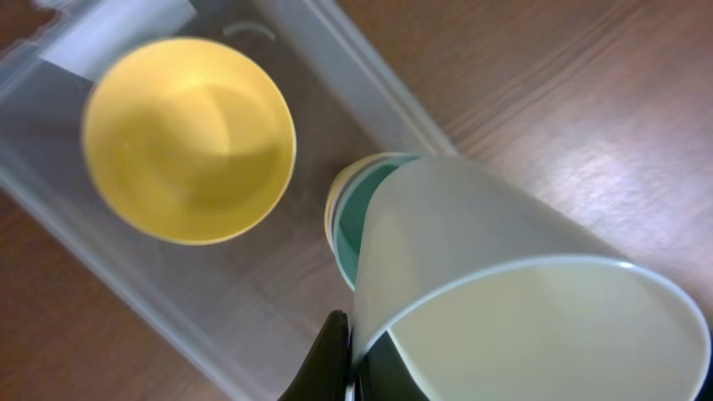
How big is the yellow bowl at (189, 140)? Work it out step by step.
Real span ≈ 12.2 cm
Edge pixels: (114, 66), (264, 216)
Span in pixels = √((264 - 114)² + (216 - 66)²) = 212 px
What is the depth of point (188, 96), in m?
0.249
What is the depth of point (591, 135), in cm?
31.6
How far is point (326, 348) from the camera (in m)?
0.072
